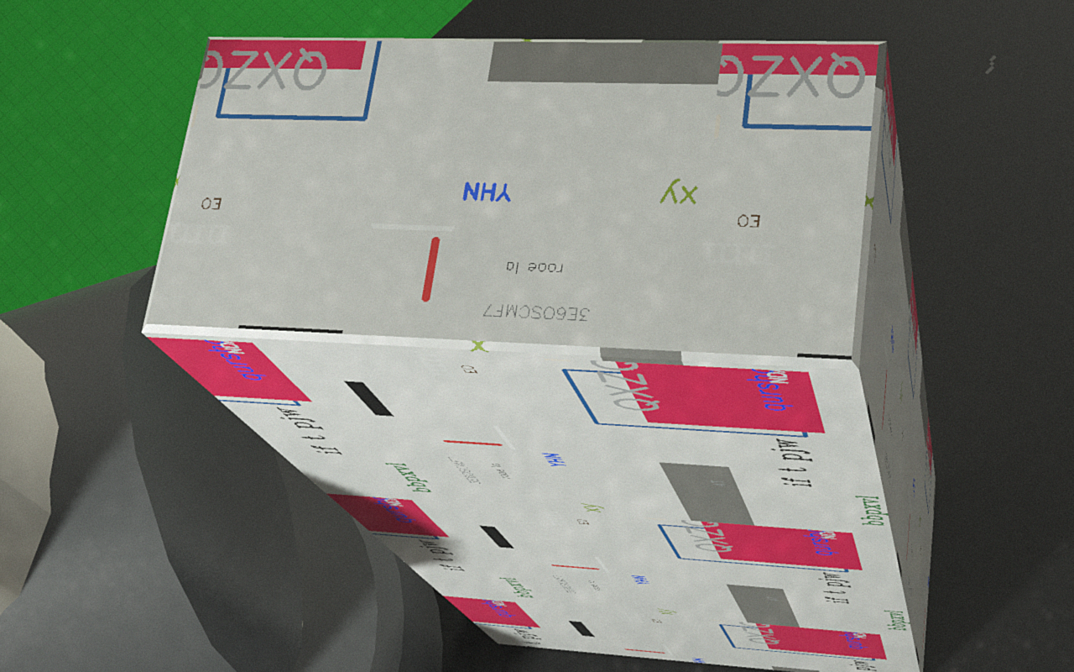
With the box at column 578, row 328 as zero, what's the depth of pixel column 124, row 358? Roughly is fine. ~6 centimeters.
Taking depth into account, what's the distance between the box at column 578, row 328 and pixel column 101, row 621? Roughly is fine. ~10 centimeters.
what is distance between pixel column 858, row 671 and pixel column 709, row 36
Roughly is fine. ~15 centimeters.
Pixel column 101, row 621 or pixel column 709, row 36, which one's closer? Pixel column 101, row 621.
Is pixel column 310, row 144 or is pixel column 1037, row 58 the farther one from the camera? Pixel column 1037, row 58.
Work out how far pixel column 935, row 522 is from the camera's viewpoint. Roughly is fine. ~37 centimeters.
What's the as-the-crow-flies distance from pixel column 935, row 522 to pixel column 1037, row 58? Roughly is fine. ~11 centimeters.
